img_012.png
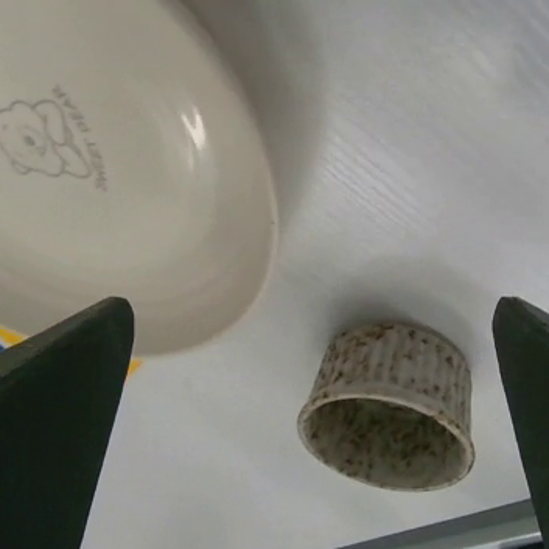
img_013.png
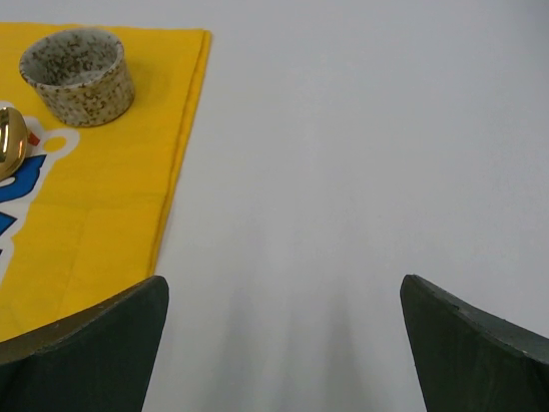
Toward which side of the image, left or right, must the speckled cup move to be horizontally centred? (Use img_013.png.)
right

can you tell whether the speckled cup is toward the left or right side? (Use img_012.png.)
right

